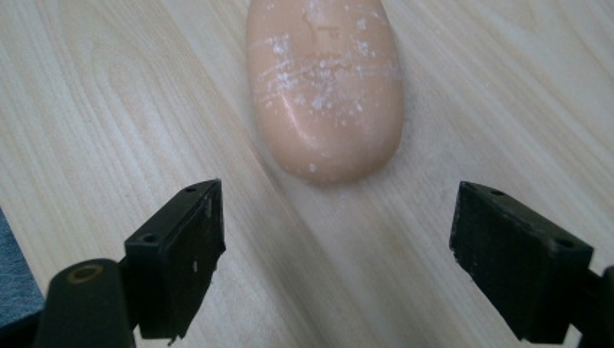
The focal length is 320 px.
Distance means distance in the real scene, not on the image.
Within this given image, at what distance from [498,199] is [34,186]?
0.586 ft

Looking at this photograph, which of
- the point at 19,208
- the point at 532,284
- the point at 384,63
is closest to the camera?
the point at 532,284

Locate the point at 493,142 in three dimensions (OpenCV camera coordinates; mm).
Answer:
(79, -13, 132)

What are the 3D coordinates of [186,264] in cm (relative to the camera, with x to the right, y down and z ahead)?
(-2.7, 2.0, 6.9)

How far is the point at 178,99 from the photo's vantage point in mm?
141

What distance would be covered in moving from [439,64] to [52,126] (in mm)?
176

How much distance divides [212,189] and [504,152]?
0.119m

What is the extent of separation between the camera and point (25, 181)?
13.8cm

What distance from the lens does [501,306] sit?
0.240 feet

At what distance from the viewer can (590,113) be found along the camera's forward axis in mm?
131

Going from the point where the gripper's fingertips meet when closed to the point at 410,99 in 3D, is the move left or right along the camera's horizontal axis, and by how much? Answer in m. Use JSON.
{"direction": "right", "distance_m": 0.036}

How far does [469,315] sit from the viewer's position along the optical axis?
0.122 metres

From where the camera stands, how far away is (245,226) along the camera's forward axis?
0.131m

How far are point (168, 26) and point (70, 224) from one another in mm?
99

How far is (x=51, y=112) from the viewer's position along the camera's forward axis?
0.143 meters

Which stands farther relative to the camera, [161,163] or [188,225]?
[161,163]

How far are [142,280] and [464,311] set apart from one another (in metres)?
0.117

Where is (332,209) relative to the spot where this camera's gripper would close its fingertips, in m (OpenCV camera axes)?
(0.002, 0.008, 0.019)

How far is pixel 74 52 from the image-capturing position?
14.7cm

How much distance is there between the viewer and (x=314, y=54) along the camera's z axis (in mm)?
112

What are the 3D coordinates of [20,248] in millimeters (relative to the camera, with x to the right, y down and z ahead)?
(-122, 32, 134)

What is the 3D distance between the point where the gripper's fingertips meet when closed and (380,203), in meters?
0.029

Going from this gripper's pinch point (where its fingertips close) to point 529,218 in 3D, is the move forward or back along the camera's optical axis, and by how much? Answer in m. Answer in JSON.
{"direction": "back", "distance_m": 0.043}

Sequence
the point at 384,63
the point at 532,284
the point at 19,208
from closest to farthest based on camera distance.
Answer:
the point at 532,284 → the point at 384,63 → the point at 19,208

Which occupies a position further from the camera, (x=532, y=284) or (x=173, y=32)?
(x=173, y=32)

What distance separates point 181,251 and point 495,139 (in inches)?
5.07

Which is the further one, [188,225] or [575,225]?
[575,225]
